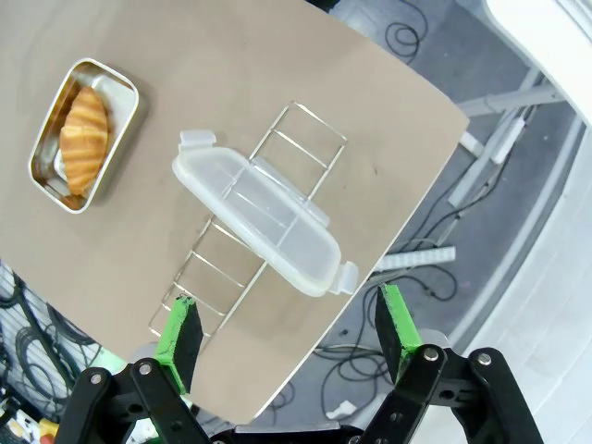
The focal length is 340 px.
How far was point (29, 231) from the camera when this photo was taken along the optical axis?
1.425 feet

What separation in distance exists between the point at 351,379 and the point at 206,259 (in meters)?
1.364

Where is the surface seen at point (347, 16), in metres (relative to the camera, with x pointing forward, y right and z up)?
(1.257, 0.207, 0.923)

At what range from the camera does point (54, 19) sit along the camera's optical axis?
0.379 m

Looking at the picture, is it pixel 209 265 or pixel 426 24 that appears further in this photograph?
pixel 426 24

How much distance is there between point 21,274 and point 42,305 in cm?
27.8

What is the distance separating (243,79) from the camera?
408 mm

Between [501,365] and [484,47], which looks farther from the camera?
[484,47]

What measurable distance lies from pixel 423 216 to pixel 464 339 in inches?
27.65

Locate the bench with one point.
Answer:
(111, 240)

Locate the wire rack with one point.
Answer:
(311, 140)

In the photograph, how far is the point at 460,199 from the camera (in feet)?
4.659

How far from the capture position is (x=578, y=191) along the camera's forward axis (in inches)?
52.69

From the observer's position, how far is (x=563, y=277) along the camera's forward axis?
123.0 centimetres

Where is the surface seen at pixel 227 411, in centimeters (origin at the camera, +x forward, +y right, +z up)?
(48.6, -11.9, -30.1)

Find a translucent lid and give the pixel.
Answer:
(259, 217)

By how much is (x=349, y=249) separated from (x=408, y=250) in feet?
3.545

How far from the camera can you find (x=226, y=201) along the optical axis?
286mm

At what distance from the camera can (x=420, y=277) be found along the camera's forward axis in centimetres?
146.2

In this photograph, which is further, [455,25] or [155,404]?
[455,25]
